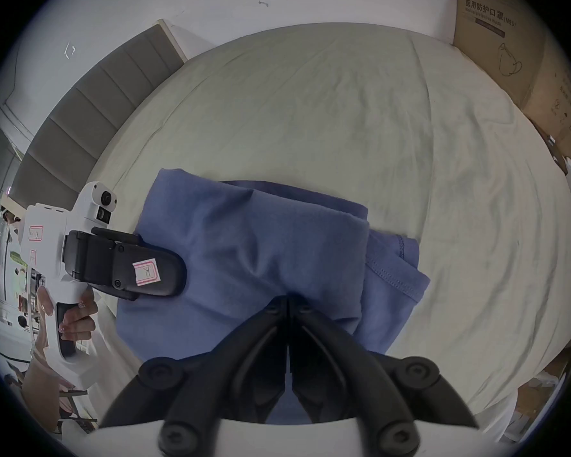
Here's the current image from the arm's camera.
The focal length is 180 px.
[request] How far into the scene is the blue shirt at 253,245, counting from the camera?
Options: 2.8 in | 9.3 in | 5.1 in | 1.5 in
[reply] 5.1 in
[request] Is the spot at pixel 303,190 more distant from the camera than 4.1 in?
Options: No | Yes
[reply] Yes
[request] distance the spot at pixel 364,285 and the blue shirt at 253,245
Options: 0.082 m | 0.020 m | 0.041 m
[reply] 0.082 m
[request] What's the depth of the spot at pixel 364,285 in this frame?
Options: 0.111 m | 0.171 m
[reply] 0.111 m
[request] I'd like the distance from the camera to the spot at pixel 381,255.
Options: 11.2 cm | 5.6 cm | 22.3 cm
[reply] 11.2 cm
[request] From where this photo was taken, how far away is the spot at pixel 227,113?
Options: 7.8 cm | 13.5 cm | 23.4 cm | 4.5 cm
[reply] 23.4 cm
